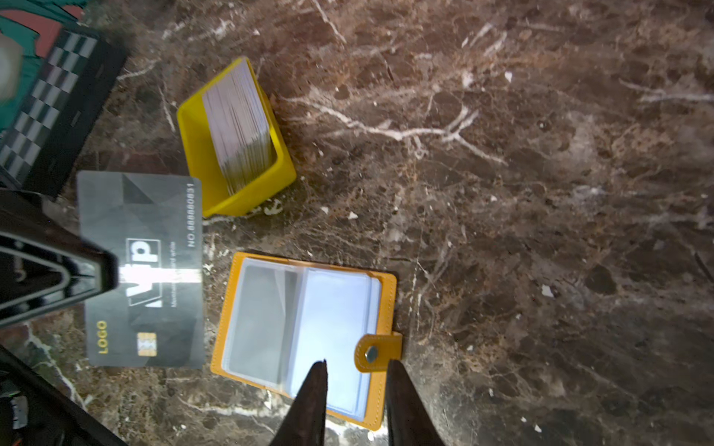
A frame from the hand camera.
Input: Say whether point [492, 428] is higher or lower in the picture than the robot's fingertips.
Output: lower
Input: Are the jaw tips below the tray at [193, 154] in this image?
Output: yes
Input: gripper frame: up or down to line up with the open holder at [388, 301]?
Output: down
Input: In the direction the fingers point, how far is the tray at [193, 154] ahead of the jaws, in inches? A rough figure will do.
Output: 8 in
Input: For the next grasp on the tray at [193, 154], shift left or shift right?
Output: left
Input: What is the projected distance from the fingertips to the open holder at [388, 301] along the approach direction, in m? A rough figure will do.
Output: 0.09 m
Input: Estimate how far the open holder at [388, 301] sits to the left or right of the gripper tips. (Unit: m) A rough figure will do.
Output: 0.03 m to the right
